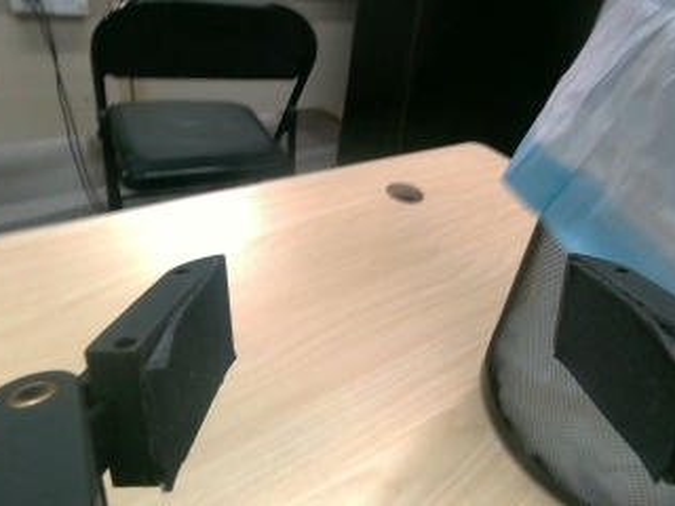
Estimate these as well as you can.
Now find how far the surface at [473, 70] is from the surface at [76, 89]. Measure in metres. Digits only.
1.31

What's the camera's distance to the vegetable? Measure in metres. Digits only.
Not found.

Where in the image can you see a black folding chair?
[193, 104]

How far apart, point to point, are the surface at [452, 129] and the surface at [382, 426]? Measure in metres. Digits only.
1.63

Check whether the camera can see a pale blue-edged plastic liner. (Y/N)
Y.

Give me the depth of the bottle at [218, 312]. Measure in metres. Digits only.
Not in the image.

